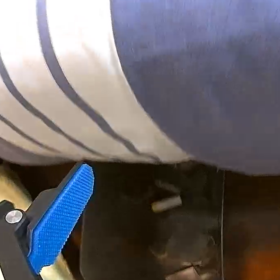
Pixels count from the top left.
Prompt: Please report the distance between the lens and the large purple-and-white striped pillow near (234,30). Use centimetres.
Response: 10.2 cm from the camera.

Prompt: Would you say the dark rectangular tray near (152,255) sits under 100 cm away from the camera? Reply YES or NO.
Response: YES

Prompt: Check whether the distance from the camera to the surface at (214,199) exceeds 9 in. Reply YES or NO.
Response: YES

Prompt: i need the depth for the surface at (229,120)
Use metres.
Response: I'd estimate 0.149 m.

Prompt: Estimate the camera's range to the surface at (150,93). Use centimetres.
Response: 14.3 cm.

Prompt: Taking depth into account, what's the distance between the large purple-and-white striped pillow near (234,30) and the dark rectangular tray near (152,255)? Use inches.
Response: About 19.7 in apart.

